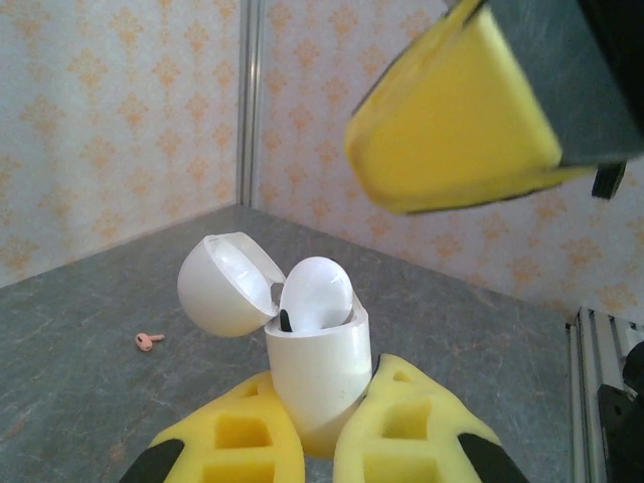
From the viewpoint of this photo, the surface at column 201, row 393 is 0.42 m away.
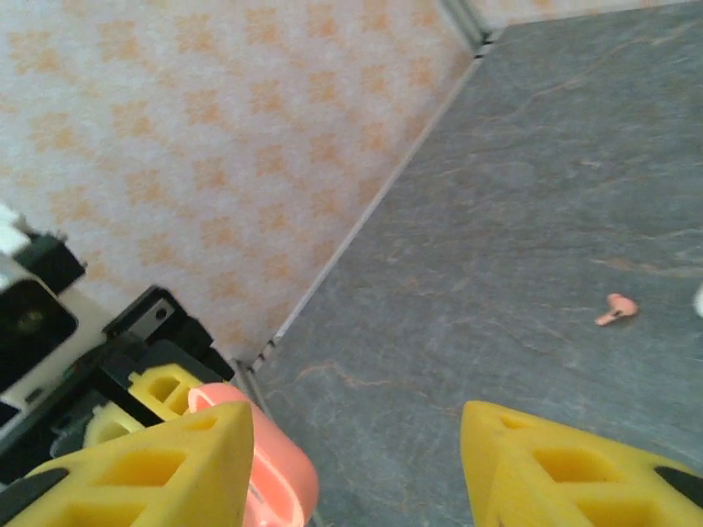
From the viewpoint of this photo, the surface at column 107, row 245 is 0.62 m away.
